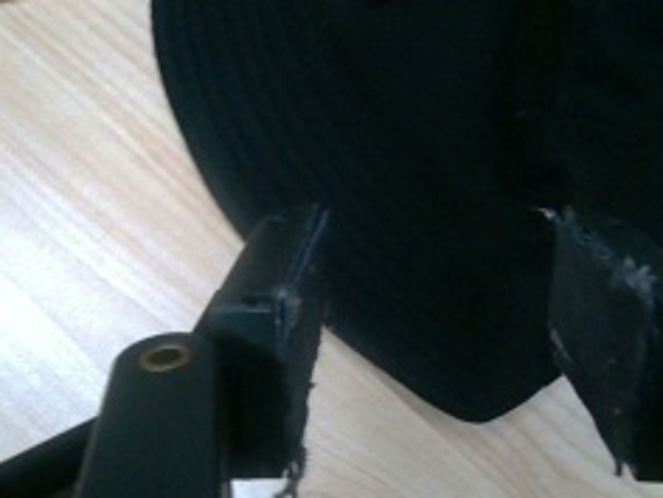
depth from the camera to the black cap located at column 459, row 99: 20.7 centimetres
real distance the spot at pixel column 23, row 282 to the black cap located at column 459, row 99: 16.3 centimetres
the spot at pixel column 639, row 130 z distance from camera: 22.1 centimetres
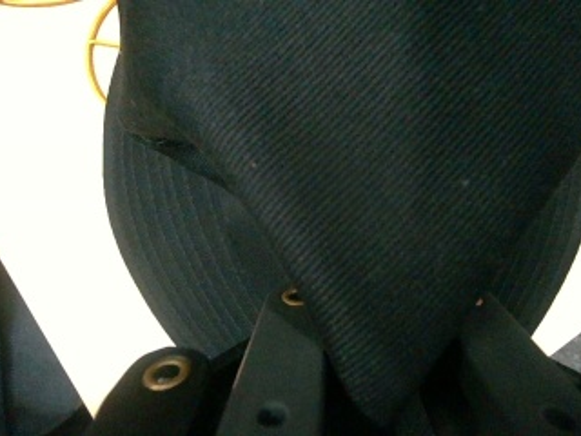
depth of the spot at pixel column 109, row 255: 37.2 centimetres
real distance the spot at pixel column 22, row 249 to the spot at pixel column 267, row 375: 40.1 centimetres
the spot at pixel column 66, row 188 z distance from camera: 38.4 centimetres
